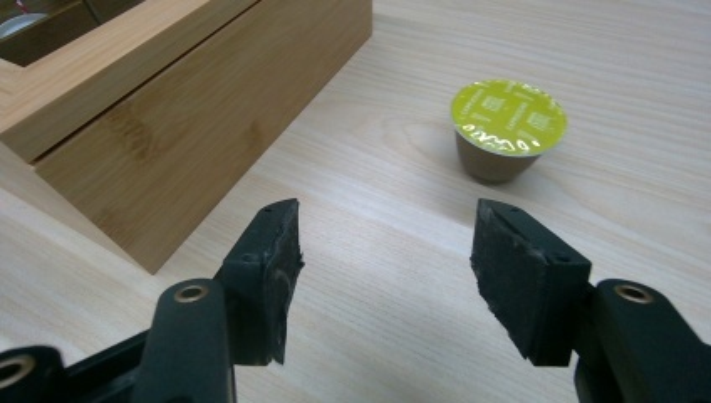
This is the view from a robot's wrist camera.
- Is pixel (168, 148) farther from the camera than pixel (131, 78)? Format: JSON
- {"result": true}
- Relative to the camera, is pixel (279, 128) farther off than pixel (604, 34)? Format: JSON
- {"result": false}
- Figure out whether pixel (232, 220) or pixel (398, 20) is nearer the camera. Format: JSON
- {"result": "pixel (232, 220)"}
